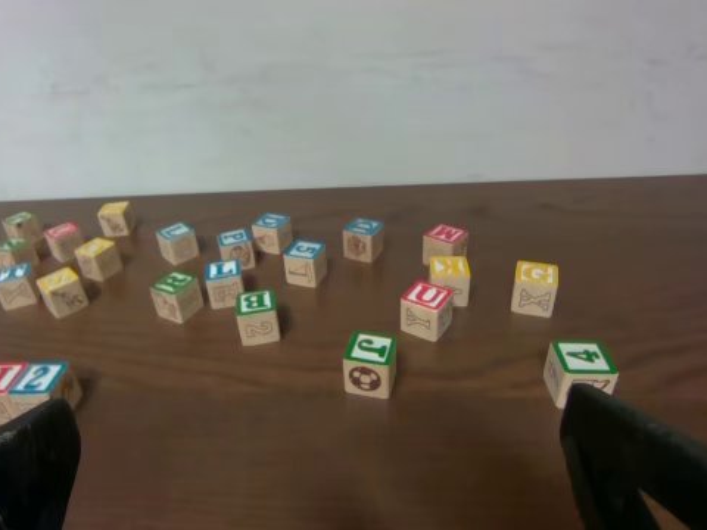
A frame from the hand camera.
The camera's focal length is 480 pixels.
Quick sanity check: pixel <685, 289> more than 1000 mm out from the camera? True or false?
false

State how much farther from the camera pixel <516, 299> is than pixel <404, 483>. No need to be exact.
120 mm

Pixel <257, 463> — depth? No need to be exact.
280 mm

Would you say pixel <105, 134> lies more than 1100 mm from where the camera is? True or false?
false

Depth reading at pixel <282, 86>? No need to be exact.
560 mm

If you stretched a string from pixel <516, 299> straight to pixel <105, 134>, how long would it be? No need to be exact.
536 mm

